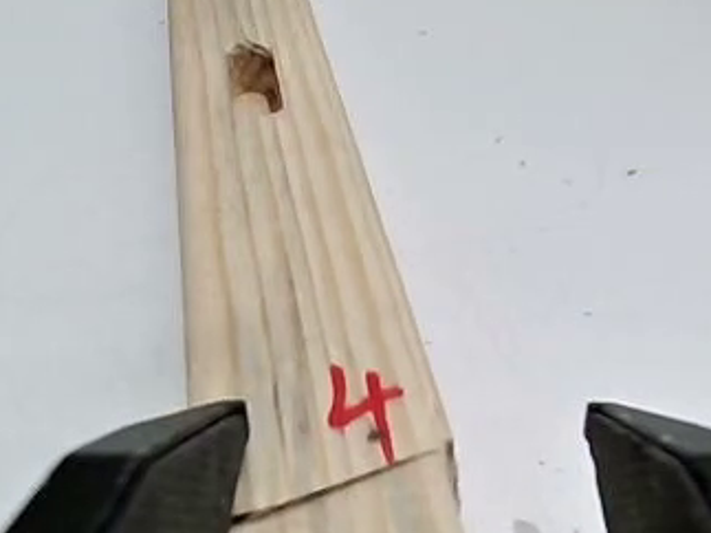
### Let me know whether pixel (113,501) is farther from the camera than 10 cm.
No

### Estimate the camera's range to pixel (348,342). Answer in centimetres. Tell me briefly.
From the viewpoint of this photo, pixel (348,342) is 11.5 cm away.

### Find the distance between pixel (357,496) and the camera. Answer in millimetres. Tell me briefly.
Pixel (357,496) has a depth from the camera of 95 mm.

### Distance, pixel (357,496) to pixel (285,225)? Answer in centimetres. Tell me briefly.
Pixel (357,496) and pixel (285,225) sit about 6.2 cm from each other.

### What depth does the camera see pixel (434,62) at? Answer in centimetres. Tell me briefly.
The estimated depth of pixel (434,62) from the camera is 22.8 cm.

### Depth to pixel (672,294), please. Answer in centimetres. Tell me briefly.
Pixel (672,294) has a depth from the camera of 15.6 cm.

